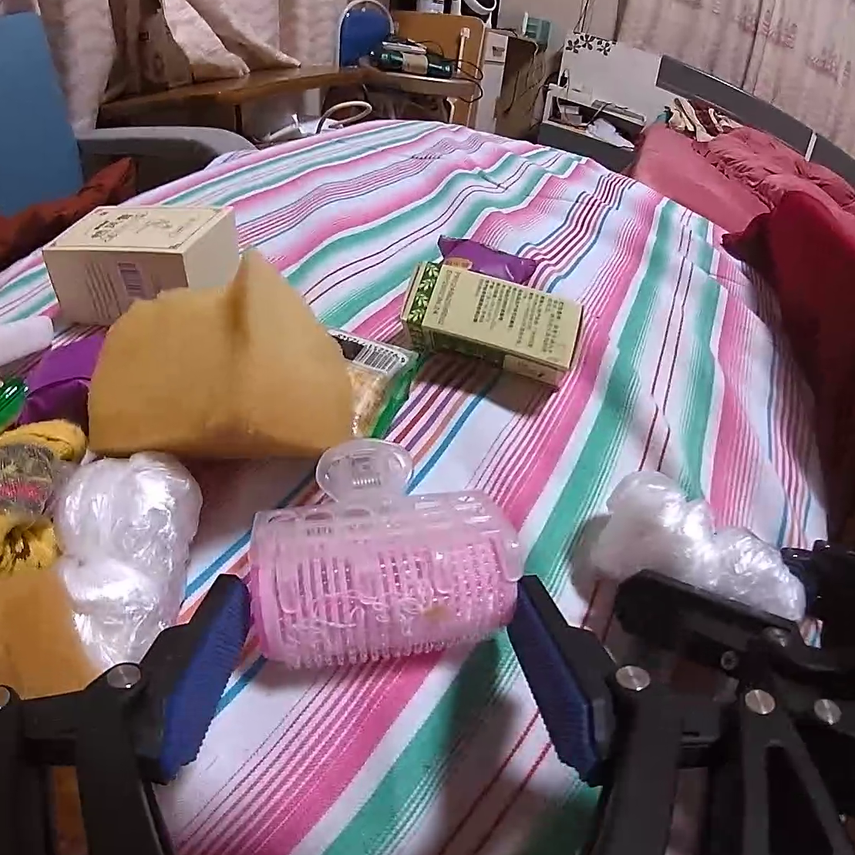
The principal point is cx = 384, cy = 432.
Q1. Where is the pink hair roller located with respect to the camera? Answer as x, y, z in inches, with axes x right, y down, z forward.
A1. (0.1, 1.1, 4.1)

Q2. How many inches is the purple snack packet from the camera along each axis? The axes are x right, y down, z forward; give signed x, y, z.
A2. (2.1, -3.8, 8.6)

